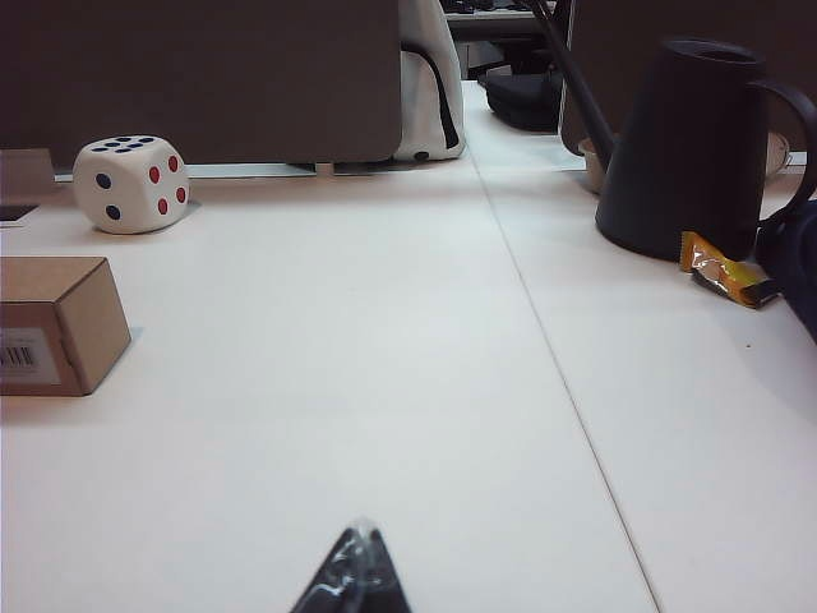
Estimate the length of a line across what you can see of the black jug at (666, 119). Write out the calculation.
Actual span ≈ 18.4 cm
Edge pixels: (637, 252), (685, 40)
Apparent span = √((685 - 637)² + (252 - 40)²) = 217 px
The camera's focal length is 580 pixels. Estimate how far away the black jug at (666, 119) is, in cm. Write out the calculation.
Depth = focal length × actual span / apparent span = 580 × 18.4 / 217 = 49.2 cm
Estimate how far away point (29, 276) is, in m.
0.363
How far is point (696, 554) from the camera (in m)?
0.262
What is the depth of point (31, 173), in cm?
69.4
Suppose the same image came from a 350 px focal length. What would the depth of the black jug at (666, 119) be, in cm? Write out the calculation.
Depth = focal length × actual span / apparent span = 350 × 18.4 / 217 = 29.7 cm
